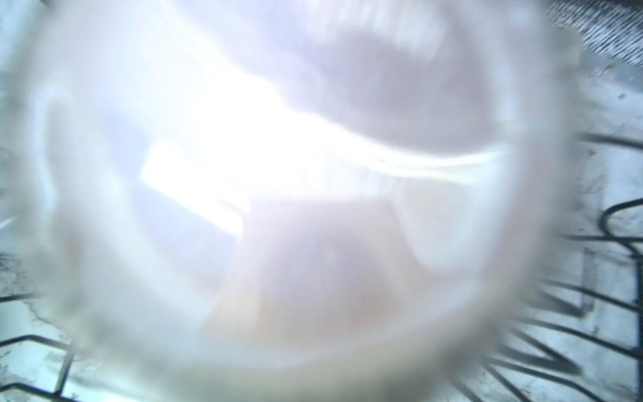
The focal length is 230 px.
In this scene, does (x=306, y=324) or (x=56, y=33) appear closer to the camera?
(x=306, y=324)

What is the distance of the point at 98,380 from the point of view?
15.6cm

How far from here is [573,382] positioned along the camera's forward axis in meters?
0.159

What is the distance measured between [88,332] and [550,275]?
1.080ft

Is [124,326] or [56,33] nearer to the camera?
[124,326]

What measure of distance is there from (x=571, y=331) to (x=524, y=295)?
35 mm

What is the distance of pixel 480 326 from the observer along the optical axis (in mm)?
163

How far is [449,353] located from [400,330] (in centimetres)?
3.8

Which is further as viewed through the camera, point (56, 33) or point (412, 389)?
point (56, 33)

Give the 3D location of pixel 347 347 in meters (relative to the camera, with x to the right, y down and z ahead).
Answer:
(0.017, 0.091, 0.156)

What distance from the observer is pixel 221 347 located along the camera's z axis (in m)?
0.153

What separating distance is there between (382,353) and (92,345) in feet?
0.666

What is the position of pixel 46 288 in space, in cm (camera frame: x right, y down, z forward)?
(-20.5, 6.1, 16.3)

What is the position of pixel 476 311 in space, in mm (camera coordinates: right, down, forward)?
(106, 71, 164)

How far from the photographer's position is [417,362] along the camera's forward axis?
156mm

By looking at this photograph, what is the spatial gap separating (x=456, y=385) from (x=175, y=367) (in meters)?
0.190

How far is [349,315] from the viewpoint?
0.514 feet

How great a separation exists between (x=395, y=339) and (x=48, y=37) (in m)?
0.368

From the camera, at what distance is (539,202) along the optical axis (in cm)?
17.3

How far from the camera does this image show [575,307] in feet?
0.539

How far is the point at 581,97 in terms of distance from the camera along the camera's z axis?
184mm
